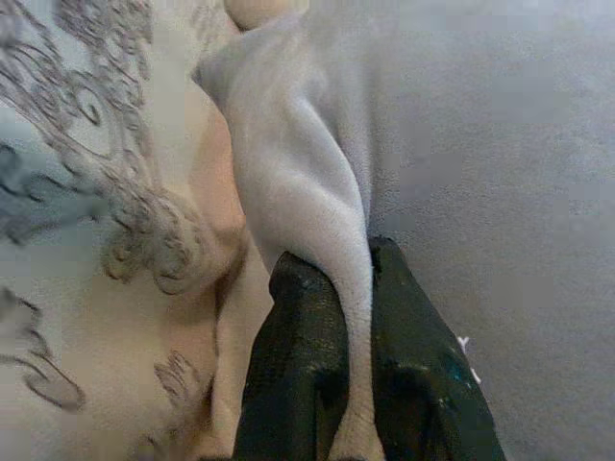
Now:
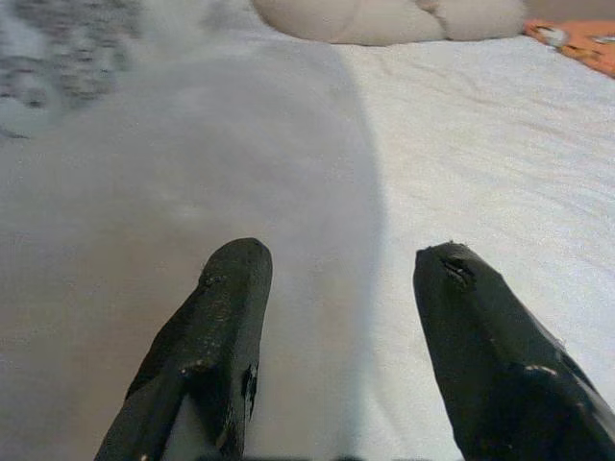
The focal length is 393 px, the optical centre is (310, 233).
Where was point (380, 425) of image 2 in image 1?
hidden
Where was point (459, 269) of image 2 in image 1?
on the gripper
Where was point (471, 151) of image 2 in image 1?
hidden
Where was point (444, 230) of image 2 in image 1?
hidden
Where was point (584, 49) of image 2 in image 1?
hidden
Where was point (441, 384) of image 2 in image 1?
on the gripper
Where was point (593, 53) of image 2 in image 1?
hidden
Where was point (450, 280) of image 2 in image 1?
on the gripper
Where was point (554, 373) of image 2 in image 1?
on the gripper
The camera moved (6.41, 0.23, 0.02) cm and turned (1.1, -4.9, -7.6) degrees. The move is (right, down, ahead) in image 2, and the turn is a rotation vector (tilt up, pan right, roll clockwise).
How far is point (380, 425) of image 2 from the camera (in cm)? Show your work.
In image 1: hidden, so can't triangulate
Depth ≈ 27.2 cm
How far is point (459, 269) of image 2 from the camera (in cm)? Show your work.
In image 1: it moves with the camera, so can't triangulate
Depth ≈ 8.1 cm
